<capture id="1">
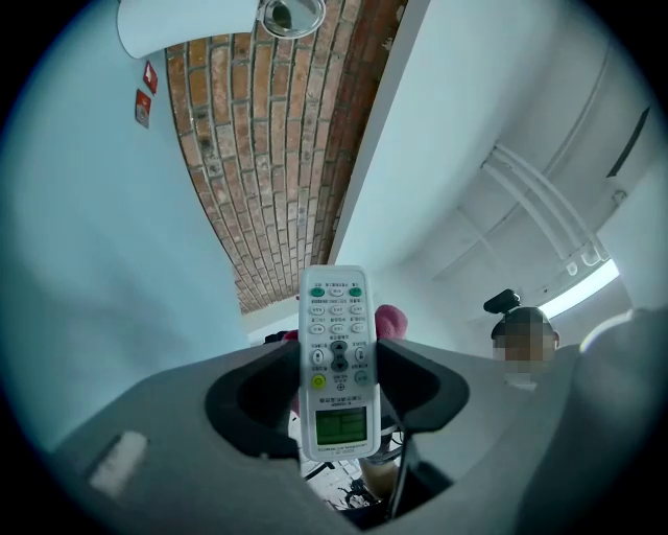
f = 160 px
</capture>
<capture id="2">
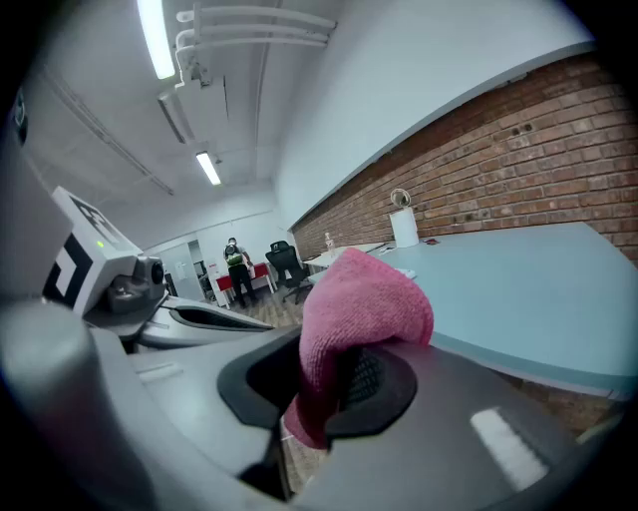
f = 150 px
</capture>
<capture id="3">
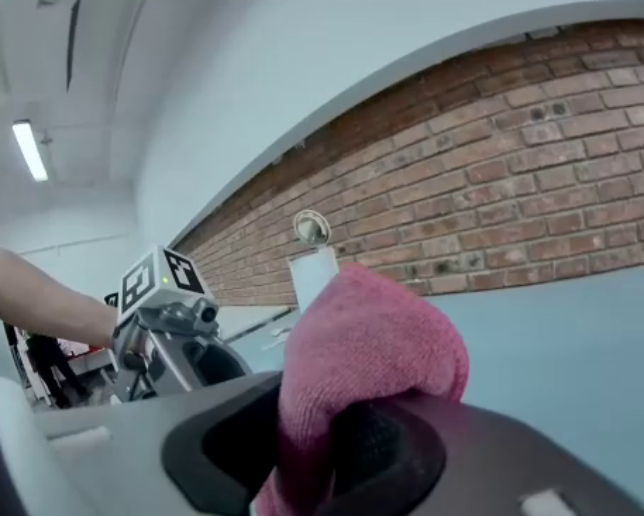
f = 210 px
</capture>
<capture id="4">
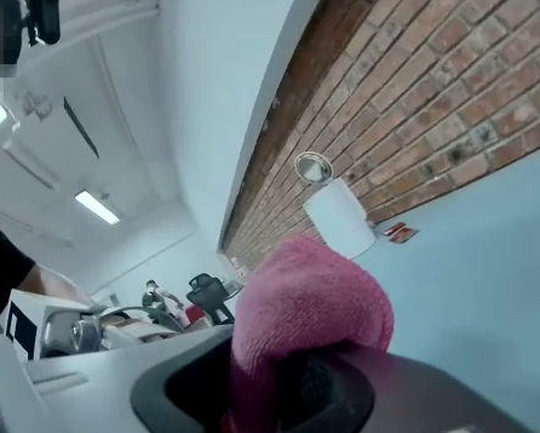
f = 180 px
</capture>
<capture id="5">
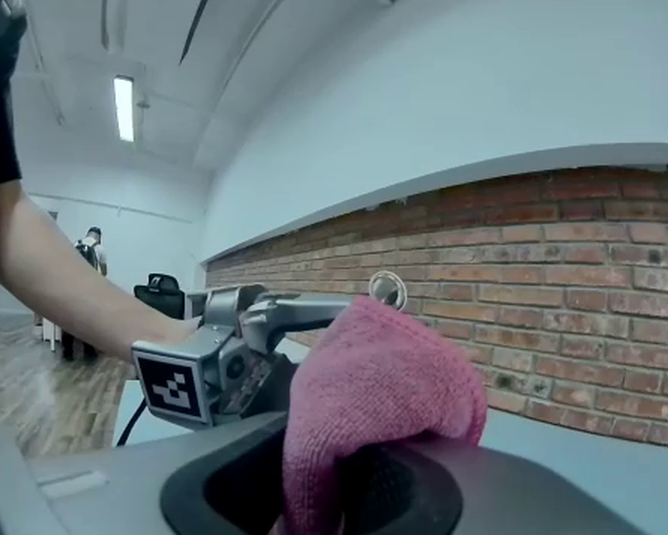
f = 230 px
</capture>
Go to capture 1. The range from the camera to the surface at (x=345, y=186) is 0.808 meters.
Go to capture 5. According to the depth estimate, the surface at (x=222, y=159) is 3.554 meters from the camera.
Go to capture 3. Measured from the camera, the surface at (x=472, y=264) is 0.549 meters away.
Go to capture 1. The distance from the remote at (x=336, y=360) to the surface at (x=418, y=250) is 2.813 meters.
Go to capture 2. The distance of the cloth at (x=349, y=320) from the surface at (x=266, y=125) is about 3.343 meters.
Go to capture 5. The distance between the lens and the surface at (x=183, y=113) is 2.492 meters.
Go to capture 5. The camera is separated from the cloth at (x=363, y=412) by 0.066 meters.
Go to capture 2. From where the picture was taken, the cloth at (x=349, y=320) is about 0.071 meters away.
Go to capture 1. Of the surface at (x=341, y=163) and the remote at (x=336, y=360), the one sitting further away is the surface at (x=341, y=163).
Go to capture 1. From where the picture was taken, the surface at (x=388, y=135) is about 0.499 meters away.
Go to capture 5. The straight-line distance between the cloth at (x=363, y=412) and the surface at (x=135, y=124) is 4.206 meters.
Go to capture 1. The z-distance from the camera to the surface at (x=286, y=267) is 1.166 meters.
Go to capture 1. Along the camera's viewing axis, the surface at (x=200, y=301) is 0.318 meters out.
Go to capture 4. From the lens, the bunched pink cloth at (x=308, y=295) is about 0.077 meters away.
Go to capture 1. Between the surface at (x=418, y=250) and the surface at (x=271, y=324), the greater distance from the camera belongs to the surface at (x=418, y=250).
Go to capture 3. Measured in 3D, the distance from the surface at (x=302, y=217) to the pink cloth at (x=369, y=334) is 0.626 meters.
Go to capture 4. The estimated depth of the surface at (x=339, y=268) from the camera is 0.090 meters.
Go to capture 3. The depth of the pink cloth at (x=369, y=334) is 0.081 meters.
